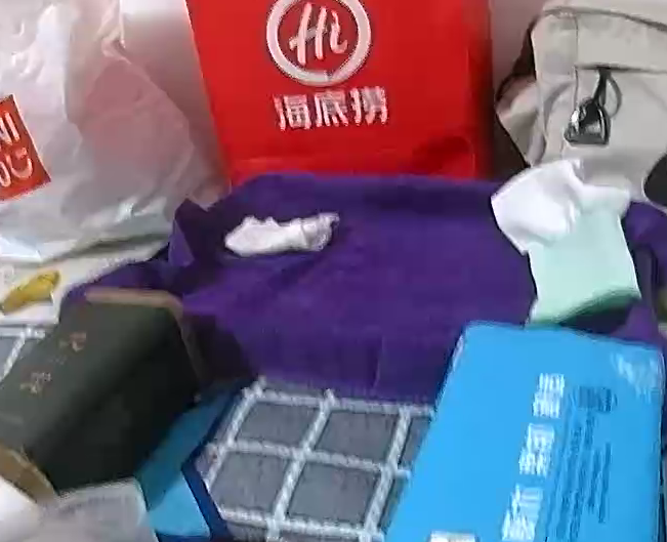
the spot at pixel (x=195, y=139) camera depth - 23 in
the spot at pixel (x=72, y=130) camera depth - 19 in
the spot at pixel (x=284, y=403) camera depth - 13 in
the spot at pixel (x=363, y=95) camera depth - 20 in
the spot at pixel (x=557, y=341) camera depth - 10 in
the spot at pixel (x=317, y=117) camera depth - 20 in
